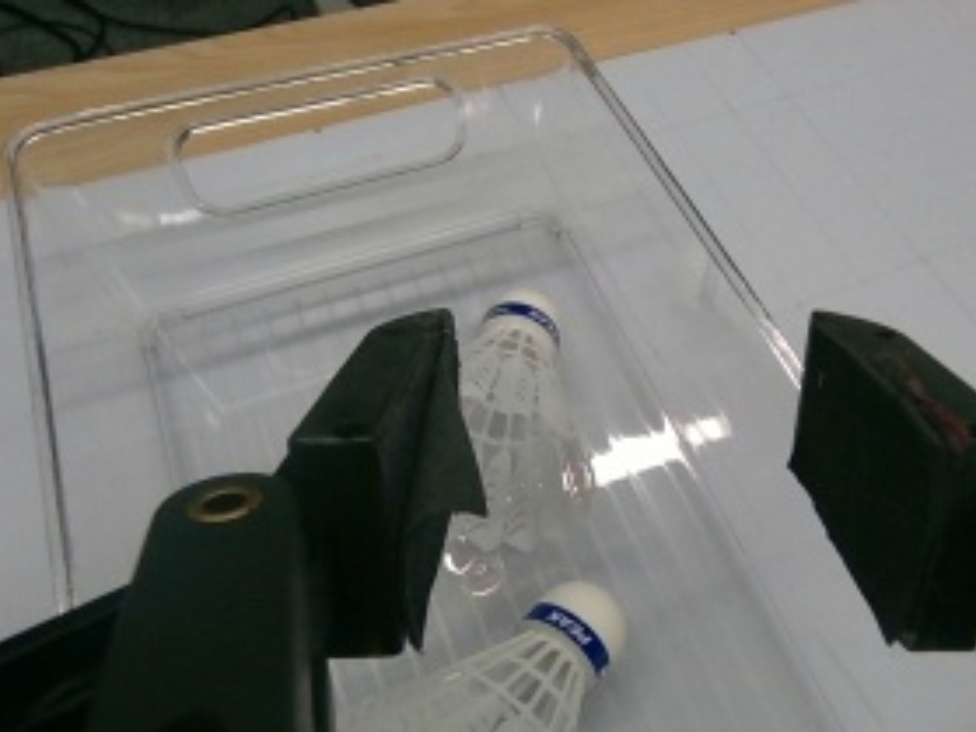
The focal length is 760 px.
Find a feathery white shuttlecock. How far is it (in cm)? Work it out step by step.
Position in the image: (533, 453)
Endpoints: (516, 555), (538, 297)
Size in pixels = sqrt((538 - 516)**2 + (555 - 297)**2) = 259 px
Actual size ~ 7.9 cm
Depth = focal length * actual size / size in pixels = 760 * 7.9 / 259 = 23.2 cm
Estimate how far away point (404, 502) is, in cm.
8.4
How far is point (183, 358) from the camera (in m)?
0.249
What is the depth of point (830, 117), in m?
0.335
